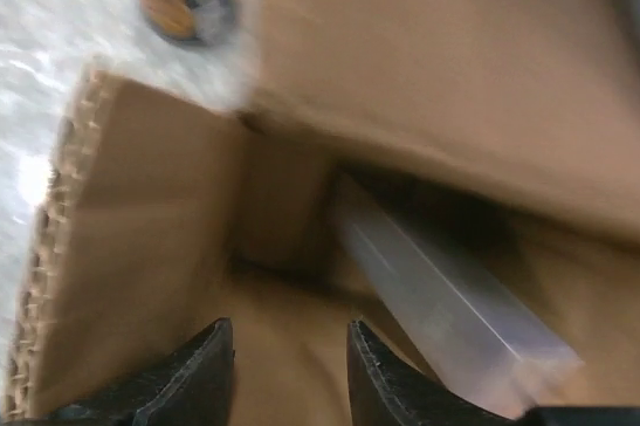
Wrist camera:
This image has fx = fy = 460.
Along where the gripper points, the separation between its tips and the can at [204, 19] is 24.7 cm.
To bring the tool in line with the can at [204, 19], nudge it left.
